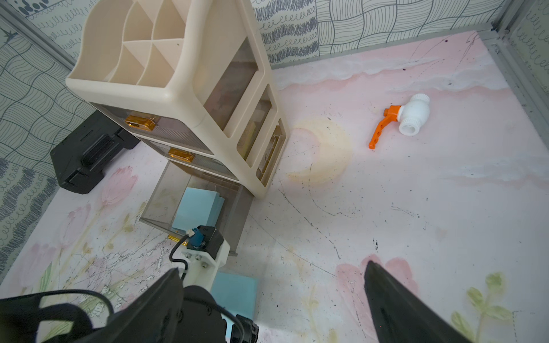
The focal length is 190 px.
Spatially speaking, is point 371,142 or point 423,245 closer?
point 423,245

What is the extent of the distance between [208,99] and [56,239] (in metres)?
0.604

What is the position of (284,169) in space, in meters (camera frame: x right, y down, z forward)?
(0.027, 0.003, 0.392)

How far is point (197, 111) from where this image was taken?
7.15 inches

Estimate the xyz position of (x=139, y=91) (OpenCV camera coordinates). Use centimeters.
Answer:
(-12.0, -6.5, 17.5)

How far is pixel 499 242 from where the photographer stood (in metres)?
0.252

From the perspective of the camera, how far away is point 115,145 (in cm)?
52.4

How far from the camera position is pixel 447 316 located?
235mm

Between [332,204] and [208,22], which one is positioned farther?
[332,204]

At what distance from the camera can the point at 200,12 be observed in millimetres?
166

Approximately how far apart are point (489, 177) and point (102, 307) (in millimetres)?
698

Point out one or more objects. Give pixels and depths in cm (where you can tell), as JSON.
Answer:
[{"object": "orange handle", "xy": [392, 113], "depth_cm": 35.3}, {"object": "bottom drawer", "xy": [166, 195]}]

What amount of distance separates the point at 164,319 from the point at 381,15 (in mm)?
609

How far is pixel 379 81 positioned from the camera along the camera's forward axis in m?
0.423

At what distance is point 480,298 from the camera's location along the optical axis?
0.235 m

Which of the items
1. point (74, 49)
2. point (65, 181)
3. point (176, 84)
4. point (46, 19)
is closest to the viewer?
point (176, 84)

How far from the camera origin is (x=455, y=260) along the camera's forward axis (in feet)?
0.840

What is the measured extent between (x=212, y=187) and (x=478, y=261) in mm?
439
